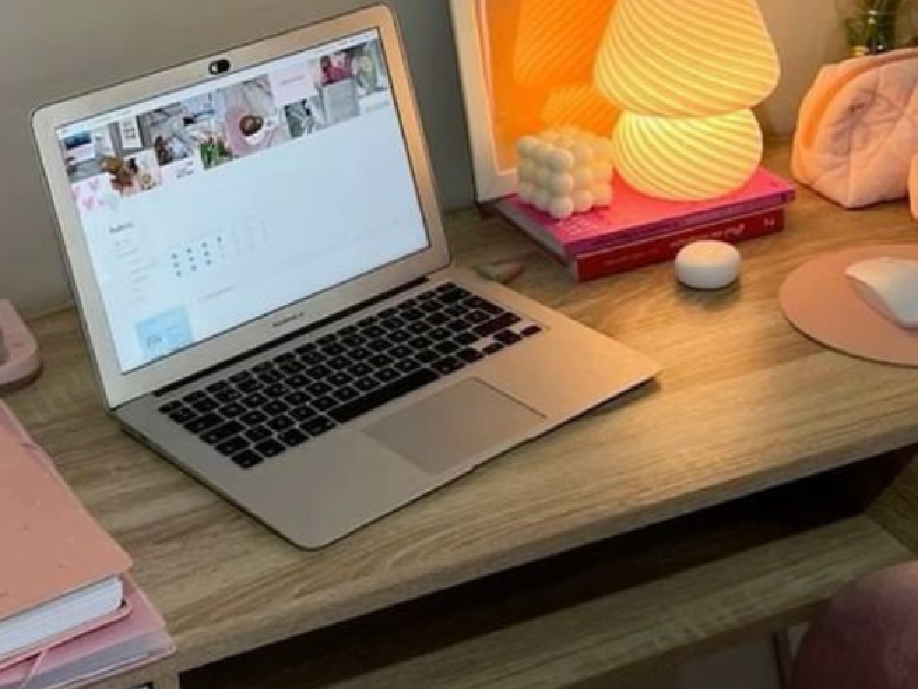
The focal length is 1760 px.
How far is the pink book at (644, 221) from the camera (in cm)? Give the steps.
Endpoints: (492, 209), (792, 183)
Real size ≈ 25.7 cm
Apparent size = √((792 − 492)² + (209 − 183)²) = 301 px
Distance from the camera = focal length × real size ÷ apparent size = 1760 × 25.7 ÷ 301 = 150.3 cm
